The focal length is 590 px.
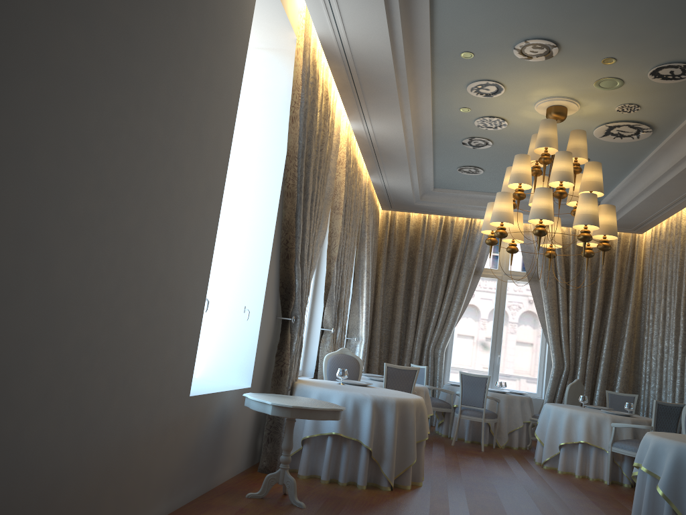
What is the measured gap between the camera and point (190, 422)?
13.5ft

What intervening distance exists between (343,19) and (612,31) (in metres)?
2.41

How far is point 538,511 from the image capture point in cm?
544

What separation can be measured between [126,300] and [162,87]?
3.84 ft

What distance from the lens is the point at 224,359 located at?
5478 mm

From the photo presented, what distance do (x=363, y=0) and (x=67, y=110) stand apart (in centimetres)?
313

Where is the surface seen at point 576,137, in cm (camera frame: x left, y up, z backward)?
(-265, 136, -675)

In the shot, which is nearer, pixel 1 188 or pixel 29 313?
pixel 1 188

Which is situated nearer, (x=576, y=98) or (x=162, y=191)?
(x=162, y=191)

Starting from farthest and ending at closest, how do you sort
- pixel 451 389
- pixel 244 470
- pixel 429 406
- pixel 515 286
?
pixel 515 286
pixel 451 389
pixel 429 406
pixel 244 470

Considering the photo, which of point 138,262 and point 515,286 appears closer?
point 138,262

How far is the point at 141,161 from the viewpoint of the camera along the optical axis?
313 cm

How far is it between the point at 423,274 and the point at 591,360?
3466mm

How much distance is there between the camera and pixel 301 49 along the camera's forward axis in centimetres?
557

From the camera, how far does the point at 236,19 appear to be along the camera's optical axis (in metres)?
4.18

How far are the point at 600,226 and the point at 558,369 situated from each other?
17.1 ft

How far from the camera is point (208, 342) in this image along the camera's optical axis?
553cm

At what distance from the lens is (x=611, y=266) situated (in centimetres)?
1138

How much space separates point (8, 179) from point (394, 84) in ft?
15.7

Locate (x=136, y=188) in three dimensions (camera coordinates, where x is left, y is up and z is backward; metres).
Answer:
(1.08, 0.36, -3.10)

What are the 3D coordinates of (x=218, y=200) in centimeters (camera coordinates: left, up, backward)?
(88, 40, -420)

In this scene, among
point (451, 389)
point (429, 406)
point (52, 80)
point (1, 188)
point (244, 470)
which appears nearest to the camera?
point (1, 188)

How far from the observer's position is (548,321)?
1108cm
